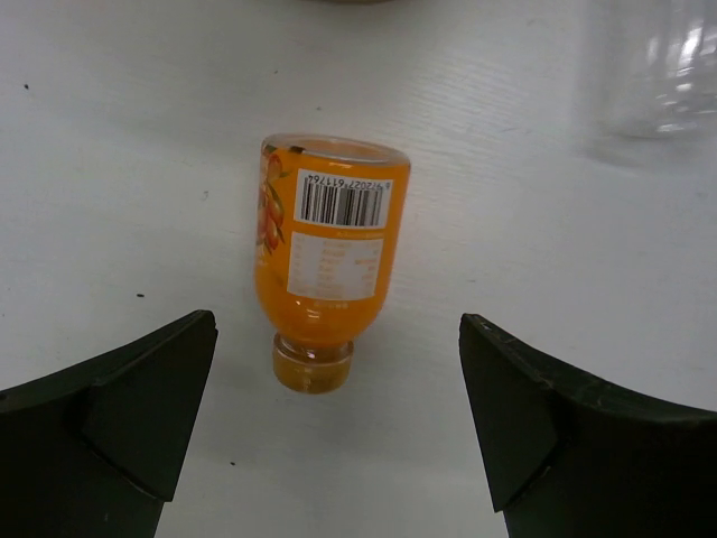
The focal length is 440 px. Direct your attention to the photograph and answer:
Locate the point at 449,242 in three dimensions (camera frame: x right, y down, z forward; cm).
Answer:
(5.3, -1.6, 23.5)

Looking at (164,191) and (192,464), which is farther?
(192,464)

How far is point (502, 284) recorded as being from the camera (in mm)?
239

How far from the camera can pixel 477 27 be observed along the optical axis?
21.7 centimetres

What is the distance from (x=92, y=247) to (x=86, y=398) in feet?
0.587

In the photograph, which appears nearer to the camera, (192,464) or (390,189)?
(390,189)

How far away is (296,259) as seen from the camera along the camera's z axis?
16.9cm

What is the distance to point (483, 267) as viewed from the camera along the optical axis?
0.237m

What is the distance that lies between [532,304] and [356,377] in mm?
105

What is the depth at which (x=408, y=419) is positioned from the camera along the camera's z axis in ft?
0.826

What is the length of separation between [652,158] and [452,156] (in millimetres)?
107

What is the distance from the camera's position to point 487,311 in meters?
0.242

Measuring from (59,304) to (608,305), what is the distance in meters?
0.301

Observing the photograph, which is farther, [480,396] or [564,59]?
[564,59]

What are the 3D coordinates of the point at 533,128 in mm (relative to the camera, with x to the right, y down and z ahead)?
(95, -75, 225)

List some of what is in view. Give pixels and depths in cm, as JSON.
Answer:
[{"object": "short orange plastic bottle", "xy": [328, 252], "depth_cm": 16.7}, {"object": "white tabletop", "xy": [560, 279], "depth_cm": 23.9}]

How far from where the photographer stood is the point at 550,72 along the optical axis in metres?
0.221

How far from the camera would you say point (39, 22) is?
8.37 inches
